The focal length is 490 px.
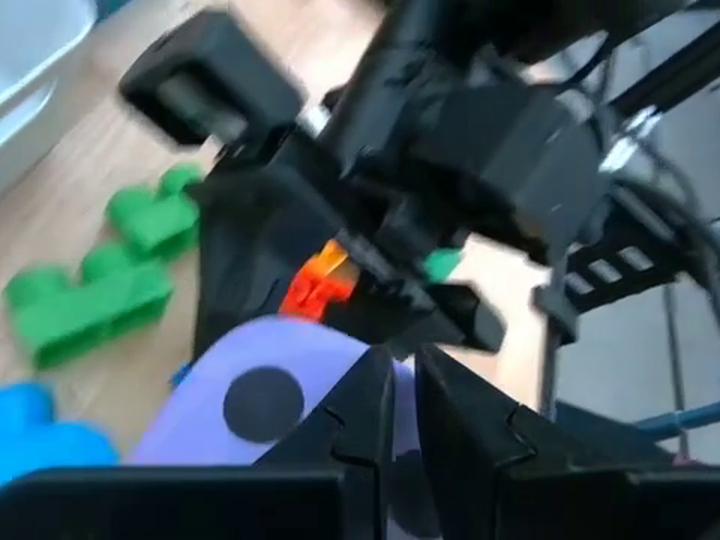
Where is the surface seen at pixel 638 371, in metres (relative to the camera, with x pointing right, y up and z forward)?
(1.214, -0.442, 2.124)

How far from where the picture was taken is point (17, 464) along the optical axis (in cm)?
17.4

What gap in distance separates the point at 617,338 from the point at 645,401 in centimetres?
28.1

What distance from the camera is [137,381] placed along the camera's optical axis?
23.7 centimetres

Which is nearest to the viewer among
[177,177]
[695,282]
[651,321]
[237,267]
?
[237,267]

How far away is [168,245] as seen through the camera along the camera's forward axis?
0.250 metres

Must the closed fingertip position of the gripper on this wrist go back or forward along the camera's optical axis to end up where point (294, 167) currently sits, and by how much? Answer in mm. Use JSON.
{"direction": "forward", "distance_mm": 30}

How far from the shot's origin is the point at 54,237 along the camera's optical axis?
0.243 m

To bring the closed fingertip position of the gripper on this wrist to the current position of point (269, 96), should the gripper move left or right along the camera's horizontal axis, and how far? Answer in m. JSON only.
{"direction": "left", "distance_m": 0.032}

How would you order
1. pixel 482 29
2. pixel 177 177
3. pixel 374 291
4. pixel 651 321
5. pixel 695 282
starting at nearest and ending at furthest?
1. pixel 482 29
2. pixel 374 291
3. pixel 177 177
4. pixel 695 282
5. pixel 651 321

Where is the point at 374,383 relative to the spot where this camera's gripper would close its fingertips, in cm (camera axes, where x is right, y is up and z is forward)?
(-0.6, 0.1, -2.7)

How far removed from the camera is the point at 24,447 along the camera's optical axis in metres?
0.178

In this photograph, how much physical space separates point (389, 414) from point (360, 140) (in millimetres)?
108

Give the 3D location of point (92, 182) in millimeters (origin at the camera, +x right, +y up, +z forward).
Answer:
(-148, 48, 264)

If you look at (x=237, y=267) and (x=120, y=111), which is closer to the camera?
(x=237, y=267)

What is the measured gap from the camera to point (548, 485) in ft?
0.153

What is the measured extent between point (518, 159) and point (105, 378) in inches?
8.19

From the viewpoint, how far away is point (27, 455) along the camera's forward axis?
0.177m

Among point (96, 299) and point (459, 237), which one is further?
point (96, 299)

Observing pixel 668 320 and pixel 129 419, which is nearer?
pixel 129 419

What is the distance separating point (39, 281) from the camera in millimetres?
205

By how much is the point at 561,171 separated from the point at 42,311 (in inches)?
8.03

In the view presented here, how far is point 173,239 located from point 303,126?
0.136 metres

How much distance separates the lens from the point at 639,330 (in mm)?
2282

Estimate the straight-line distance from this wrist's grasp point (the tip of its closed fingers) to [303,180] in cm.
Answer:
6.1

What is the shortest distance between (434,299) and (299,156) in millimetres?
103

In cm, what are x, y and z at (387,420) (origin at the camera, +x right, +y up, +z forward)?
(0.4, -2.3, 7.5)
